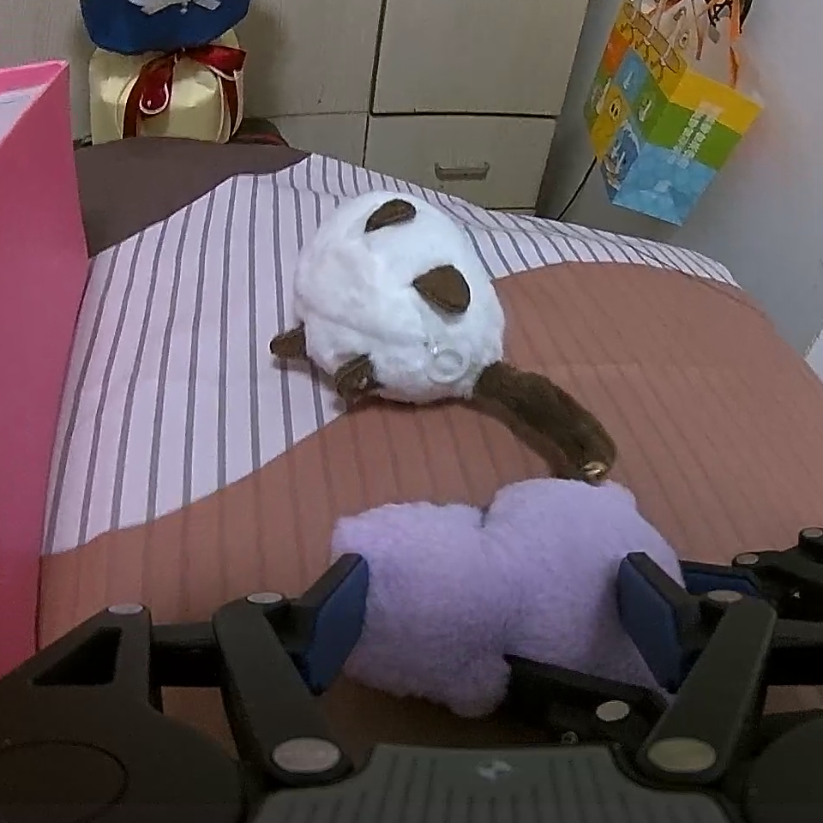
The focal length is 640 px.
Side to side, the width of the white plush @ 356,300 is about 81 mm.
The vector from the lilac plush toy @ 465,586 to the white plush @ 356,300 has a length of 110 mm.
